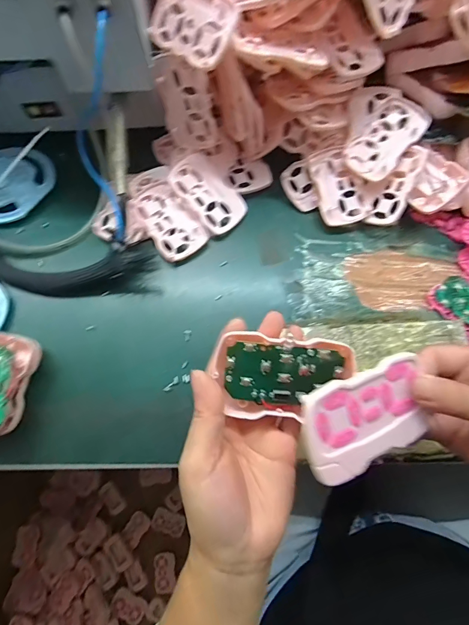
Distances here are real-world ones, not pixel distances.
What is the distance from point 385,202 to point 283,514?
33.1 cm

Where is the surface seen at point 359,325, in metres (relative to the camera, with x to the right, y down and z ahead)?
(0.123, 0.013, 0.346)

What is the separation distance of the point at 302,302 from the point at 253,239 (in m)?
0.092

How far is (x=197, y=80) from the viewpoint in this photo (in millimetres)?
340

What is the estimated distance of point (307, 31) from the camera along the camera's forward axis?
326 millimetres

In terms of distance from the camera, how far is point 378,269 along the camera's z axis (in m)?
0.396

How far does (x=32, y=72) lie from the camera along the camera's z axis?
36.8cm

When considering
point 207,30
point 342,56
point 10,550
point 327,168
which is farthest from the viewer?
point 10,550

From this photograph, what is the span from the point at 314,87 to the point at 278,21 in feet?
0.245

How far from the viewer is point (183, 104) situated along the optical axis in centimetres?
35.8

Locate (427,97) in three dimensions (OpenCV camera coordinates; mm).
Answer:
(204, -228, 373)

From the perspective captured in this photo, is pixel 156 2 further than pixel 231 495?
Yes

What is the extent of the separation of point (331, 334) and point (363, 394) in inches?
5.75

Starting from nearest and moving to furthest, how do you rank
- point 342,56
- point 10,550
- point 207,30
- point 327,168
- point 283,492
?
1. point 283,492
2. point 207,30
3. point 342,56
4. point 327,168
5. point 10,550

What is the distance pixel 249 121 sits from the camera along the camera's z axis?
0.362 m

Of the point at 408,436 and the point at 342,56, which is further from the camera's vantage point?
the point at 342,56

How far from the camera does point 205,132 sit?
376 millimetres

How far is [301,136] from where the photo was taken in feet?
1.322

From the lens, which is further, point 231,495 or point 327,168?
point 327,168

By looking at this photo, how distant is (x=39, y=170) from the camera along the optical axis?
41.4 centimetres

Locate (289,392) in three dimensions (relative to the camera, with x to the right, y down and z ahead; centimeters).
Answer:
(3.5, 5.0, 22.1)

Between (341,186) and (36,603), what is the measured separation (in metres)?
1.074

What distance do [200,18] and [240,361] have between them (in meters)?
0.297
